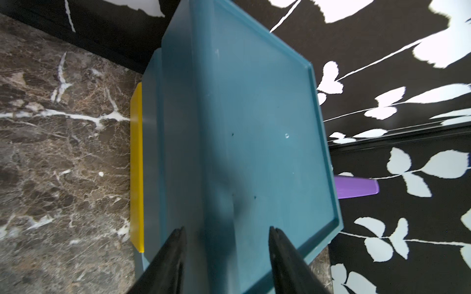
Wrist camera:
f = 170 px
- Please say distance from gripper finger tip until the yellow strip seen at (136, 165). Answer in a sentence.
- From the fingertips, the distance to the yellow strip seen at (136, 165) comes to 177 millimeters.
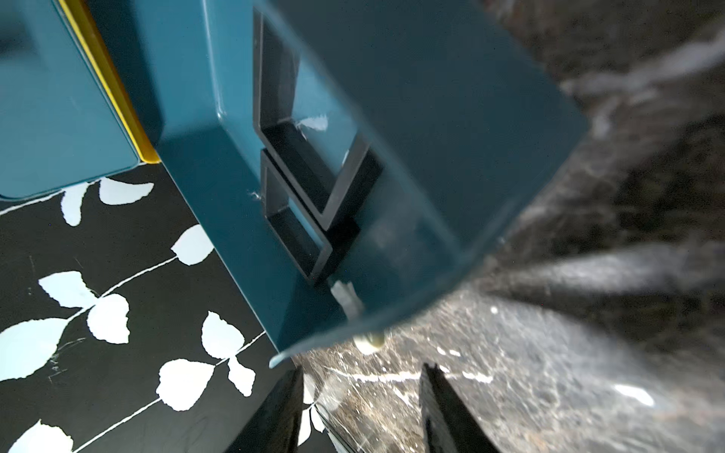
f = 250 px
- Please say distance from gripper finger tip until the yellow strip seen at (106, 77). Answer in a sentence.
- From the fingertips, the distance to the yellow strip seen at (106, 77) comes to 197 millimeters.
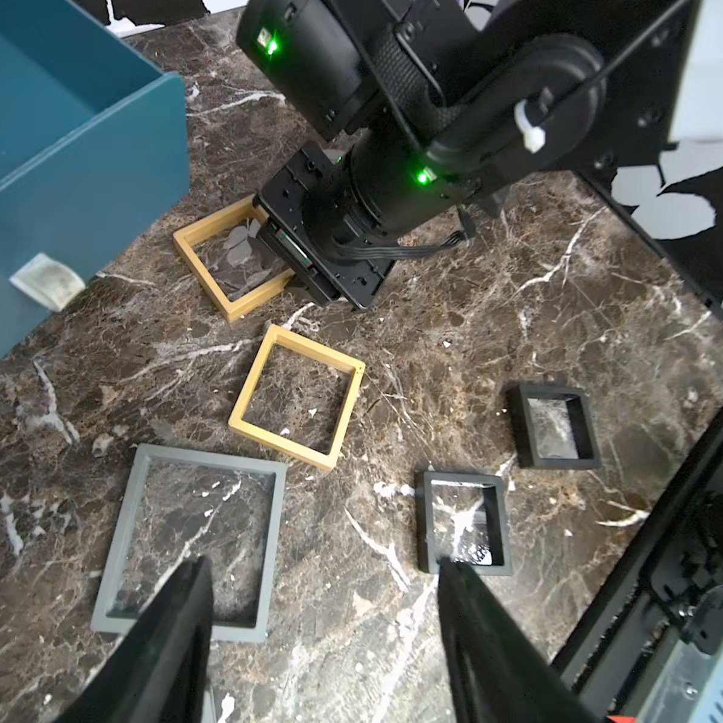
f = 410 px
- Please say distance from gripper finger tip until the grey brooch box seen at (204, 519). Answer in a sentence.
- From the fingertips, the distance to the grey brooch box seen at (204, 519) comes to 237 millimeters.
